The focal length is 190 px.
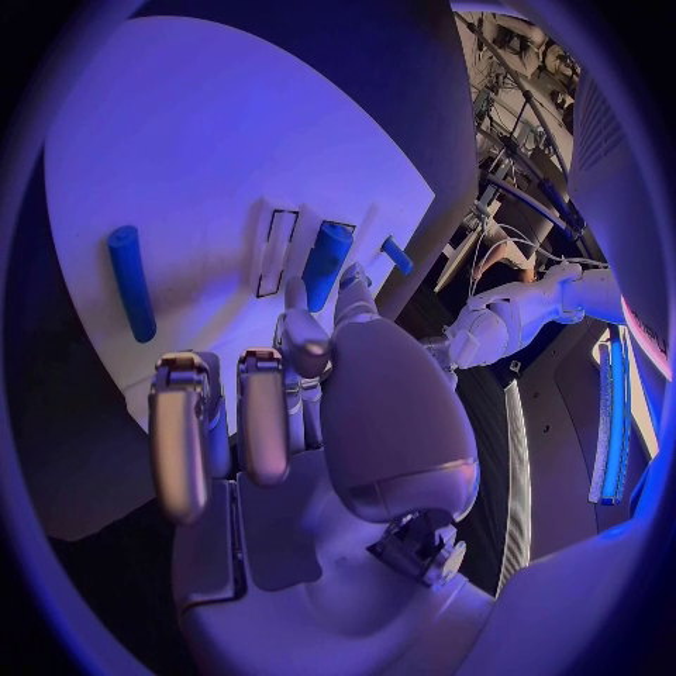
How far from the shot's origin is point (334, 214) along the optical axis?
14.6cm

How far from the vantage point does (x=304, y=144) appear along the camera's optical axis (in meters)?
0.090

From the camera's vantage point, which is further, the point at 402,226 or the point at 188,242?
the point at 402,226

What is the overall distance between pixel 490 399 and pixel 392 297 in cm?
225.6

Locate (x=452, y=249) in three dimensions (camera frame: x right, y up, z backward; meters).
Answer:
(1.010, 0.586, -1.349)

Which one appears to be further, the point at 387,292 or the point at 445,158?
the point at 387,292

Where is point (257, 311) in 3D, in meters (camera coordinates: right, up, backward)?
(-0.067, 0.018, -0.159)

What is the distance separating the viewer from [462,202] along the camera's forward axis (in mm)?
392

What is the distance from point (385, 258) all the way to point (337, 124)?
192 mm

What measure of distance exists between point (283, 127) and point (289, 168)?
0.021 m

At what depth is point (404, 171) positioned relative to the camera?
0.166 metres

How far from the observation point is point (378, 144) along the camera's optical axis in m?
0.122

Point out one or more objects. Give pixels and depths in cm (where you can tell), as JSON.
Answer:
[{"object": "long blue block", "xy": [326, 264], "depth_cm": 13.4}, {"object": "blue cylinder", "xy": [131, 278]}]

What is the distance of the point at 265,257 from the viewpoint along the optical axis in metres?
0.117

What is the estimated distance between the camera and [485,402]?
1.659m

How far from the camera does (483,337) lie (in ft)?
0.924

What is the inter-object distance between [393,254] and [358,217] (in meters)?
0.073

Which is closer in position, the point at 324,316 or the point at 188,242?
the point at 188,242
